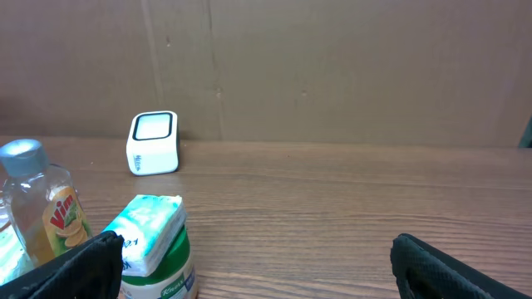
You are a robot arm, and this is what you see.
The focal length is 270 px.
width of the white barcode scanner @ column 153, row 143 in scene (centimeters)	9
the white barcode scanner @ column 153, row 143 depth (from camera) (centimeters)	50
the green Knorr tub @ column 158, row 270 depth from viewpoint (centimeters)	22
